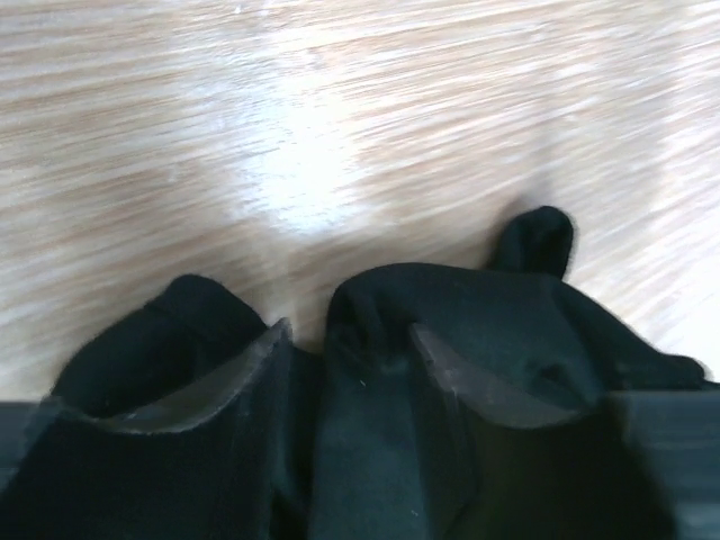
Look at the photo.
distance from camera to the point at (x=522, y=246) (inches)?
roughly 7.9 inches

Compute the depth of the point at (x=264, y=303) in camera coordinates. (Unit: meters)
roughly 0.154 meters

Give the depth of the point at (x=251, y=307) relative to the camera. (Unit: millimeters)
roughly 142 millimeters

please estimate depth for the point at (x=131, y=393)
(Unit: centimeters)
roughly 12.2 centimeters

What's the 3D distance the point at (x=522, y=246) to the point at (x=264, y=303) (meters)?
roughly 0.119 meters

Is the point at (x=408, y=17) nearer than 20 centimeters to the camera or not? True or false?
true

